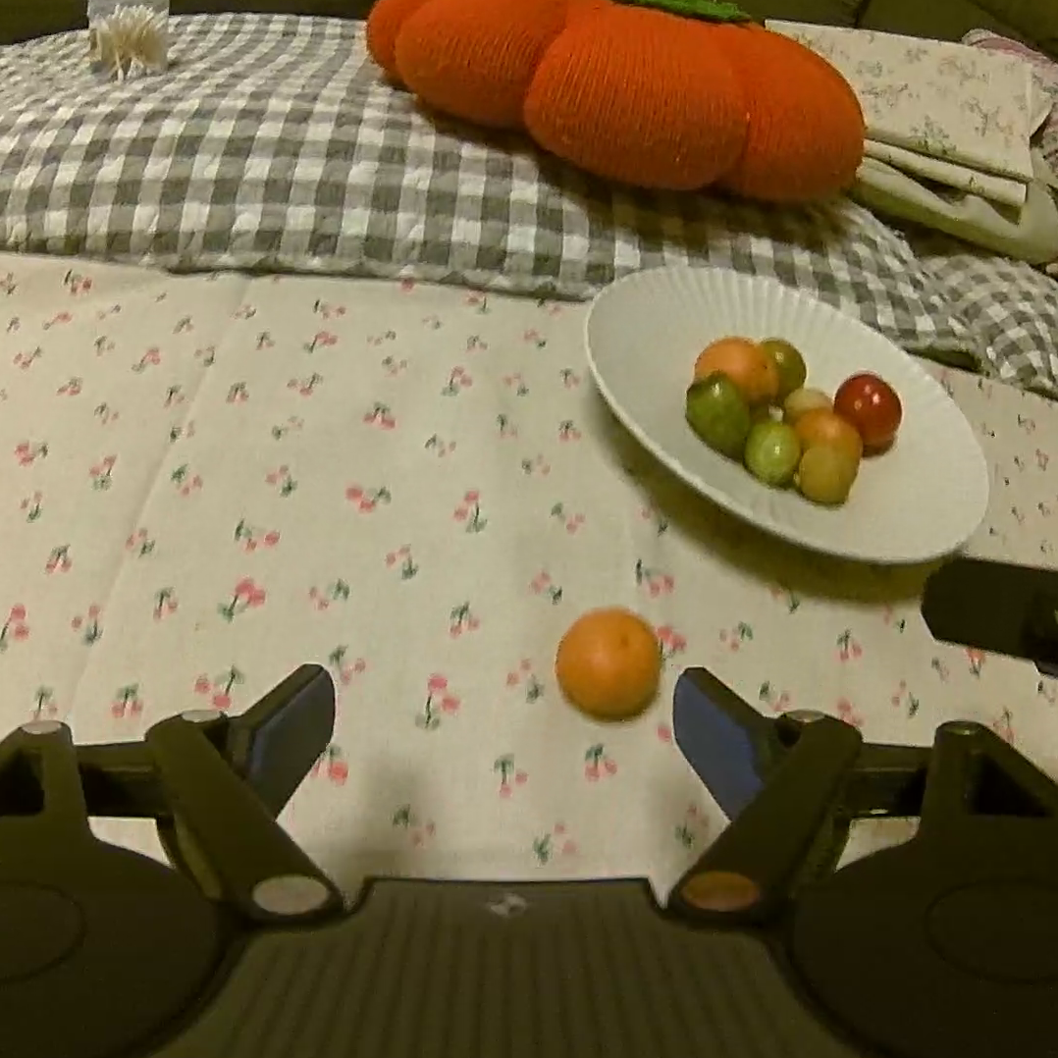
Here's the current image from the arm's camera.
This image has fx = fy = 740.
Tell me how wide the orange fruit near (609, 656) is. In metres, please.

Best guess: 0.034 metres.

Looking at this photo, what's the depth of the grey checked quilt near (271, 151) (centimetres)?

It's about 37.5 centimetres away.

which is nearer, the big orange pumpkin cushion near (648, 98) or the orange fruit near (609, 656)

The orange fruit is in front.

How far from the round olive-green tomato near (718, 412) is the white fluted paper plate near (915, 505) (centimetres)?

About 10.5 centimetres apart.

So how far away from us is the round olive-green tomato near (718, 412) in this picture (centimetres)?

Close to 31.1 centimetres.

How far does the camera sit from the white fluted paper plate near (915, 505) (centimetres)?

30.3 centimetres from the camera.

